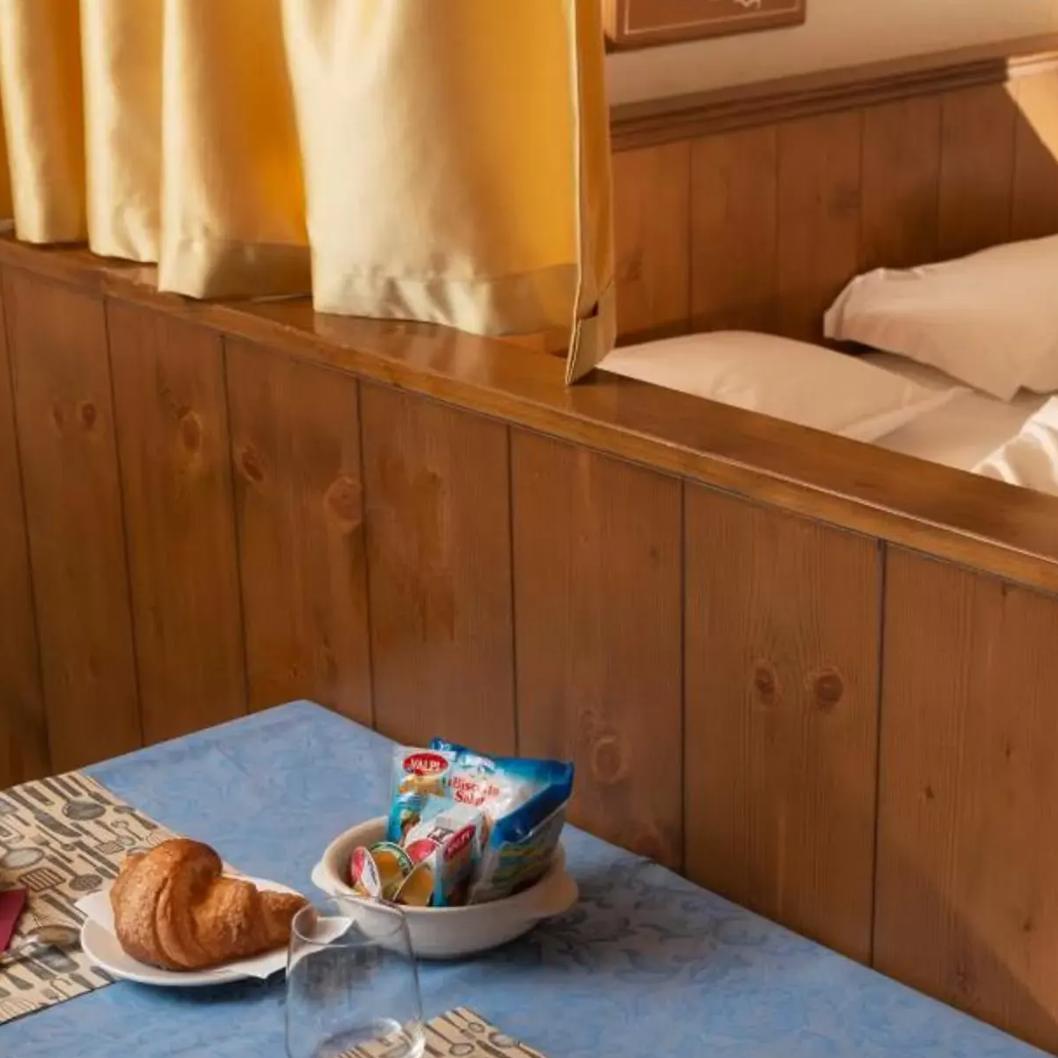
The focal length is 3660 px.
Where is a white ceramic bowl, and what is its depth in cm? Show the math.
Position in the image: (446, 920)
Edge pixels: (315, 883), (575, 904)
Size in the image = √((575 - 315)² + (904 - 883)²) = 261 px
True size ≈ 16.6 cm
Distance from the camera = focal length · true size / size in the image = 3660 · 16.6 / 261 = 232.8 cm
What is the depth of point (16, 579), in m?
3.06
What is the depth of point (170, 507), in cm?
282.4
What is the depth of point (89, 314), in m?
2.84
